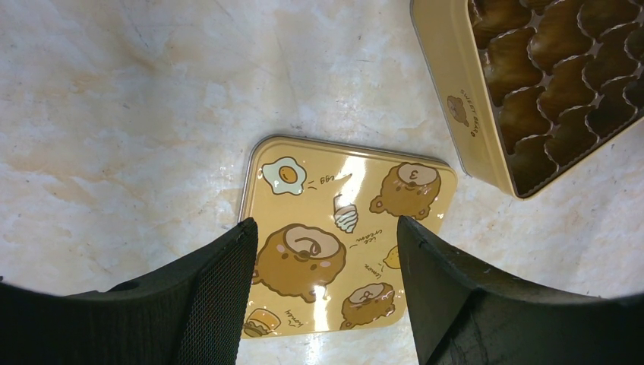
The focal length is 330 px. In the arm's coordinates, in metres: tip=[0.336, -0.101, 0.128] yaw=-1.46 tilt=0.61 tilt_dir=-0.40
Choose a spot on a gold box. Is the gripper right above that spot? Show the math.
Gold box: at (535, 61)
Going straight down, the gripper lands at: (282, 164)
Offset right in the image ~ 0.177 m
Offset up in the image ~ 0.073 m
Image right, in the arm's axes = (cos(yaw), sin(yaw)) = (cos(-1.46), sin(-1.46)) = (0.111, -0.994)
Image up, in the arm's axes = (-sin(yaw), cos(yaw)) = (0.994, 0.111)
Move = offset right * image right + offset up * image up = 0.177 * (0.111, -0.994) + 0.073 * (0.994, 0.111) = (0.092, -0.168) m
Target = tip + move = (0.336, -0.101) + (0.092, -0.168) = (0.428, -0.269) m
Distance to move = sqrt(0.092**2 + (-0.168)**2) = 0.192 m
Lined up (within 0.02 m)? 0.192 >= 0.02, so no
